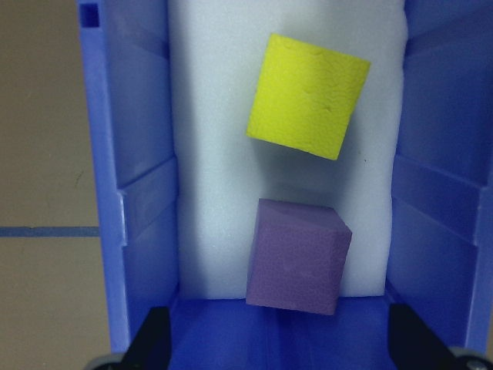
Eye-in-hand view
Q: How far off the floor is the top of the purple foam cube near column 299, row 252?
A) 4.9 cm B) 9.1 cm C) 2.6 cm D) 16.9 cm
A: B
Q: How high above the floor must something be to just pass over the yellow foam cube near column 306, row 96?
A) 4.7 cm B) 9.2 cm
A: B
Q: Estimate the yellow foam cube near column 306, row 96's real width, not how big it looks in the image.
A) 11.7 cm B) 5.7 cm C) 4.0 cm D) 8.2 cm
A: B
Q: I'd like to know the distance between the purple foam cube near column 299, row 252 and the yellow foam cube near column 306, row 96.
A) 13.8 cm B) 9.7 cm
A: B
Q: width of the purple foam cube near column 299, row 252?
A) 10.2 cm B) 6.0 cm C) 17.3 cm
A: B
